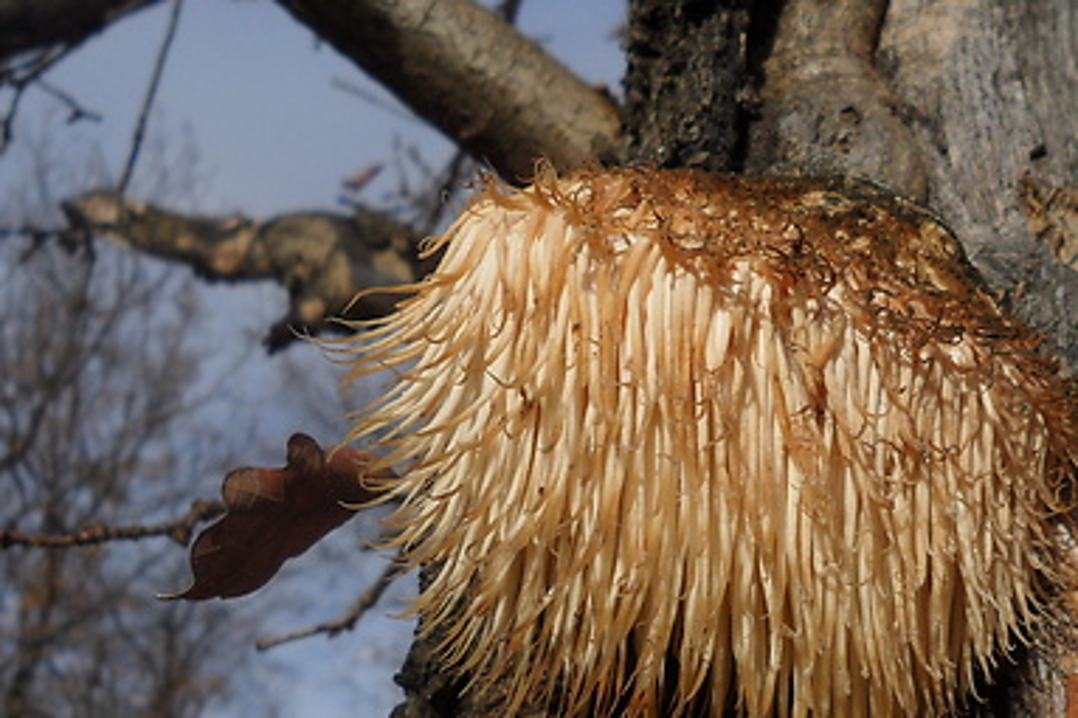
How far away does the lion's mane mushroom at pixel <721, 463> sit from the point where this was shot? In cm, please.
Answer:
32.9
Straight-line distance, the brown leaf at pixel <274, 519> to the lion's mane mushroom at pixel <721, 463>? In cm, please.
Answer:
12.6
